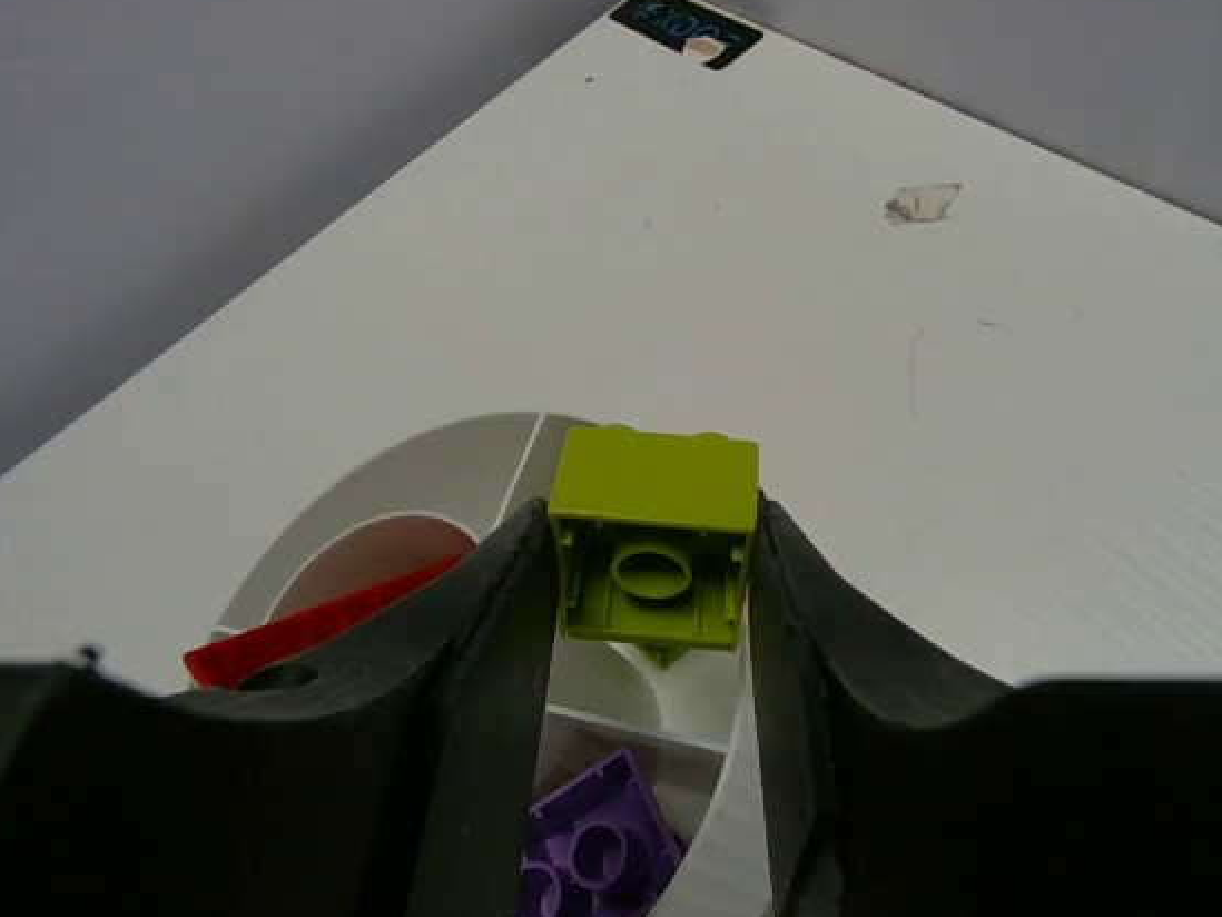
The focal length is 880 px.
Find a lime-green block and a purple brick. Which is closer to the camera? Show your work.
Lime-green block: pixel (651, 510), depth: about 13.1 cm
Purple brick: pixel (599, 846), depth: about 18.1 cm
Comparison: 13.1 < 18.1
Closer to the camera: lime-green block
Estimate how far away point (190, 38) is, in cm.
44.0
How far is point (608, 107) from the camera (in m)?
0.468
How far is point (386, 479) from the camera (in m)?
0.248
